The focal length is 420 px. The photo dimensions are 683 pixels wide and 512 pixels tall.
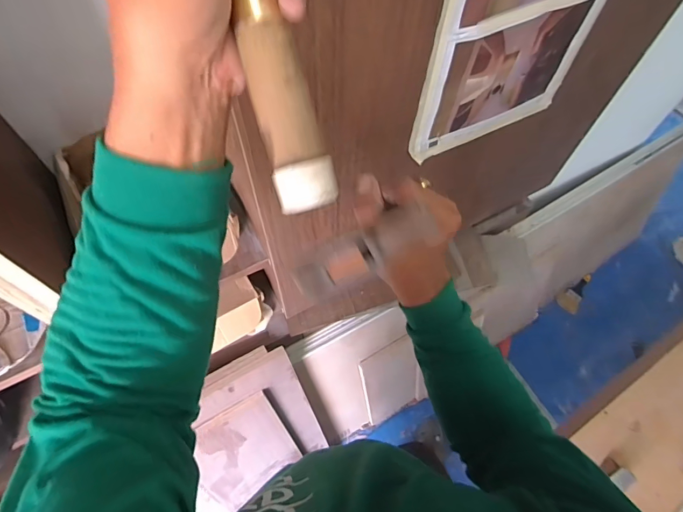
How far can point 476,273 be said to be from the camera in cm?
110.8

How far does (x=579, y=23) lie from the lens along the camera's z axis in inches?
23.49

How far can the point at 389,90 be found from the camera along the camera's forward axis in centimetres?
51.8

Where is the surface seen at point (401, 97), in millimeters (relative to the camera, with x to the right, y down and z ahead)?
(78, -205, 538)

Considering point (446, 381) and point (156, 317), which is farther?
point (446, 381)

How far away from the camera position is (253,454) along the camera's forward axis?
44.55 inches

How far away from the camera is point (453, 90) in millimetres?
569

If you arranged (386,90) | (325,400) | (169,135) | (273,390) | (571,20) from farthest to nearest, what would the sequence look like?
(325,400), (273,390), (571,20), (386,90), (169,135)

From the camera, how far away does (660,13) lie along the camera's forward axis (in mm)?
722

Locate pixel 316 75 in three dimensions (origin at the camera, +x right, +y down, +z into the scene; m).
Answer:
(-0.026, -0.191, 0.443)

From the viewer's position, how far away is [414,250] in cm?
38.4

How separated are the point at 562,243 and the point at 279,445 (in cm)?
134.9

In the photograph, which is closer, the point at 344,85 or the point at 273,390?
the point at 344,85

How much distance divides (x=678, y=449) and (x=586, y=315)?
0.991 m

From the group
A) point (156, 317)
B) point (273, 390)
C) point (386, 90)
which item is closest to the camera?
point (156, 317)

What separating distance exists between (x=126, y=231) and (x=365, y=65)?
1.080 feet

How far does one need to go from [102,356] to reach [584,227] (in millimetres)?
1855

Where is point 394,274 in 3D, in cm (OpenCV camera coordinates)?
(5.4, 1.8, 41.5)

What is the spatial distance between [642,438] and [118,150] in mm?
1182

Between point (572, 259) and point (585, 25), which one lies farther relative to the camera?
point (572, 259)

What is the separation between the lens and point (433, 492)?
0.336 m

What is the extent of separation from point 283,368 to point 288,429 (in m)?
0.265

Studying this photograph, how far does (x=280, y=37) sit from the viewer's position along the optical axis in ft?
0.713
